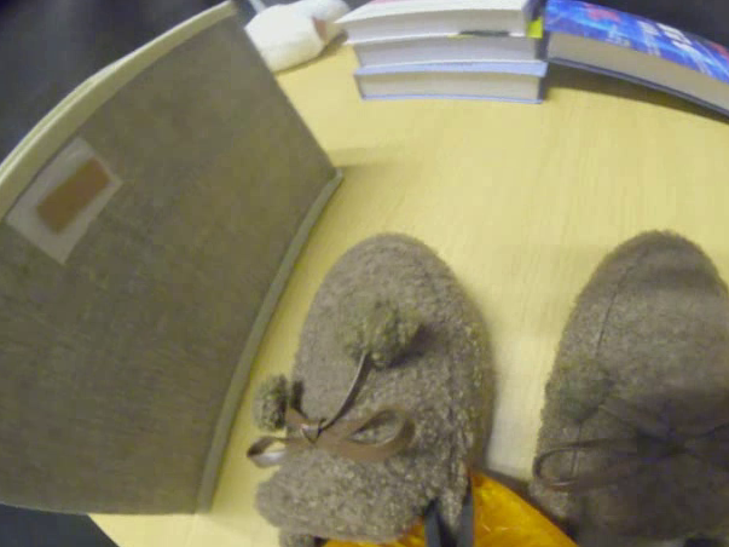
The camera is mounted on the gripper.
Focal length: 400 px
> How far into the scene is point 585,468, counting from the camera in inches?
3.5 inches
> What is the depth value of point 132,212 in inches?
5.4 inches
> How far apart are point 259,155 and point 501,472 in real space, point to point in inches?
8.5 inches
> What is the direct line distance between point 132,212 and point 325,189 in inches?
6.2 inches
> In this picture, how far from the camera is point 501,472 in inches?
5.8 inches
